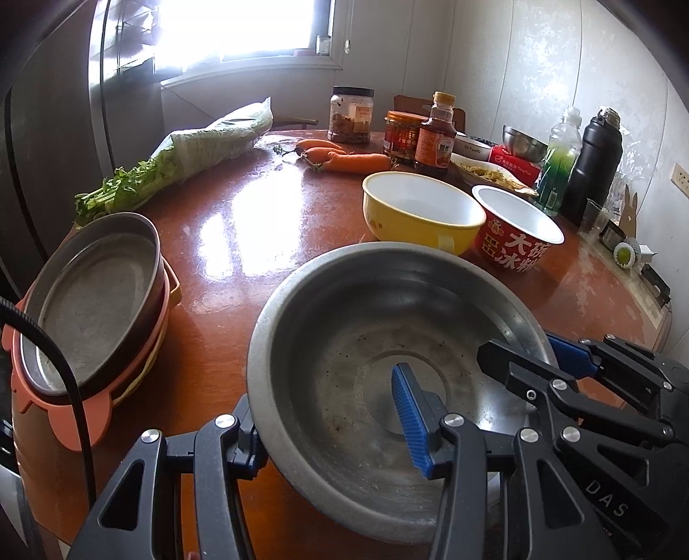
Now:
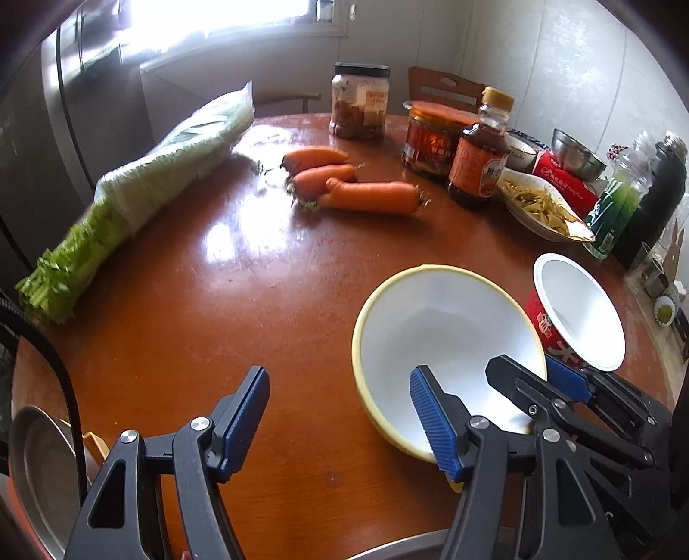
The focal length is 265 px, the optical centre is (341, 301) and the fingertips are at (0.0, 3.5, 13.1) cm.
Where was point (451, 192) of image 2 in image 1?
[417, 168]
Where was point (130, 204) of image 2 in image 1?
[189, 155]
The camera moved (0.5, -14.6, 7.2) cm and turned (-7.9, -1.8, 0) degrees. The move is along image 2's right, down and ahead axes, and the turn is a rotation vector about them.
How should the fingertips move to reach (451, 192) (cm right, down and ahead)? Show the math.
In image 1: (417, 168)
Lens distortion: too large to triangulate
Depth ≈ 28.3 cm
Right of the camera ≈ 13.4 cm
Down from the camera ≈ -13.3 cm
From the fingertips = (right, down, depth) − fingertips = (13.4, -13.3, 28.3) − (0.0, 3.5, 13.1) = (13.4, -16.8, 15.2) cm
Between the fingers? no
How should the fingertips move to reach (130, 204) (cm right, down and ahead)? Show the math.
In image 1: (189, 155)
Lens distortion: too large to triangulate
Depth ≈ 18.8 cm
Right of the camera ≈ -21.2 cm
Down from the camera ≈ -9.7 cm
From the fingertips = (right, down, depth) − fingertips = (-21.2, -9.7, 18.8) − (0.0, 3.5, 13.1) = (-21.2, -13.2, 5.7) cm
Between the fingers? no
